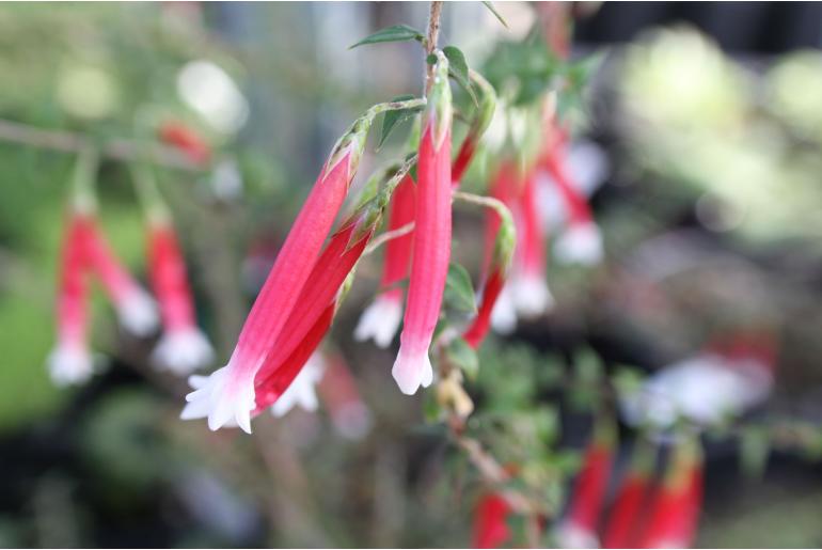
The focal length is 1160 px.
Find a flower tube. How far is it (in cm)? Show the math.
Location: (427, 237)
Endpoints: (414, 391), (443, 55)
Apparent span = √((443 - 414)² + (391 - 55)²) = 337 px
Physical span ≈ 2.6 cm
Depth = focal length × physical span / apparent span = 1160 × 2.6 / 337 = 8.9 cm
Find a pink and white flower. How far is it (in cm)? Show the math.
Location: (279, 292)
Endpoints: (212, 428), (368, 116)
Apparent span = √((368 - 212)² + (428 - 116)²) = 349 px
Physical span ≈ 2.8 cm
Depth = focal length × physical span / apparent span = 1160 × 2.8 / 349 = 9.3 cm
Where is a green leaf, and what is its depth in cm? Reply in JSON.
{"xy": [392, 35], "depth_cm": 9.1}
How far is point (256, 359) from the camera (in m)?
0.09
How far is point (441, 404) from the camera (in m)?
0.11
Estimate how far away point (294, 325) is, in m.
0.09
